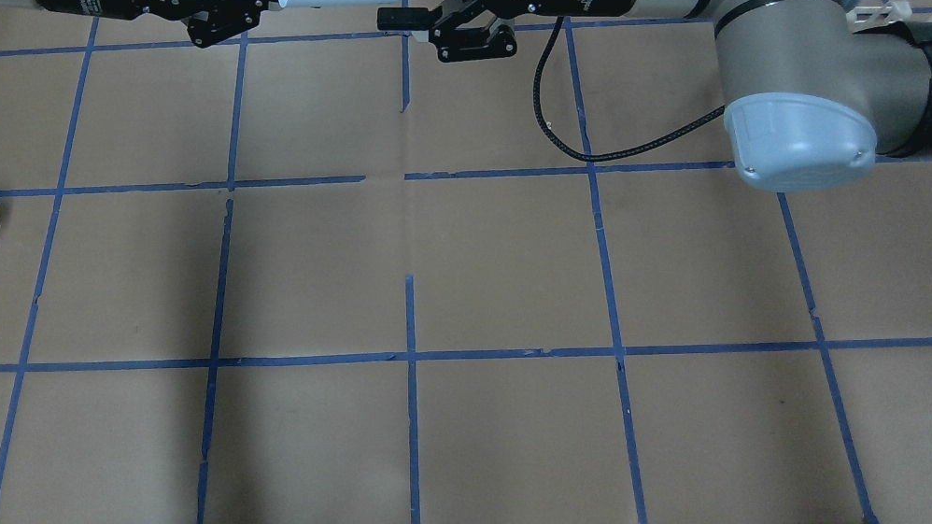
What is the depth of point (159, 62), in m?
0.988
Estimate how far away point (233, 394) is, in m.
0.775
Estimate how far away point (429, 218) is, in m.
0.859
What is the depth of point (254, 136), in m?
0.920
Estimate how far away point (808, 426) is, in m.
0.736
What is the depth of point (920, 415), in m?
0.735
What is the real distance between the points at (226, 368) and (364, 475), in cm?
20.9
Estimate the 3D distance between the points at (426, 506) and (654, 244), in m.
0.421
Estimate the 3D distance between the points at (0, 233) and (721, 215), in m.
0.951
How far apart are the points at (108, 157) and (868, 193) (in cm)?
101.5
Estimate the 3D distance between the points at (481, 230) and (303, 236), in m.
0.233
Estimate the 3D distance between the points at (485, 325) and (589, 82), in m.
0.386
